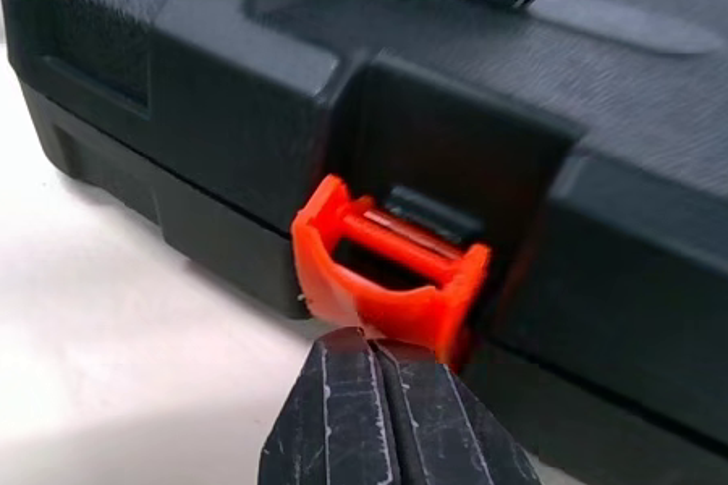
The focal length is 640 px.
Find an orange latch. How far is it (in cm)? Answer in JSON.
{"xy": [423, 314], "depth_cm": 9.6}
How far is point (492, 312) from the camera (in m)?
0.099
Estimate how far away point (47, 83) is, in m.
0.136
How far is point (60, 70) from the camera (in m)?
0.131
